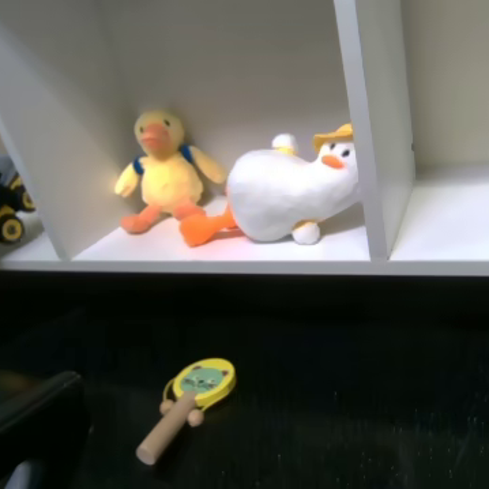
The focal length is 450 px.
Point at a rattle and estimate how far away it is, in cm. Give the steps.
Position in the image: (204, 380)
Edges: (136, 451), (226, 361)
Apparent span = sqrt((226 - 136)**2 + (451 - 361)**2) = 127 px
Real span ~ 9.4 cm
Depth = focal length * real span / apparent span = 450 * 9.4 / 127 = 33.3 cm
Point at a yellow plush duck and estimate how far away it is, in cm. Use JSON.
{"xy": [172, 184], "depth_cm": 47.1}
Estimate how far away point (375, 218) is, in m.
0.307
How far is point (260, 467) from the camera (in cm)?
28.5
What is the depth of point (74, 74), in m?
0.444
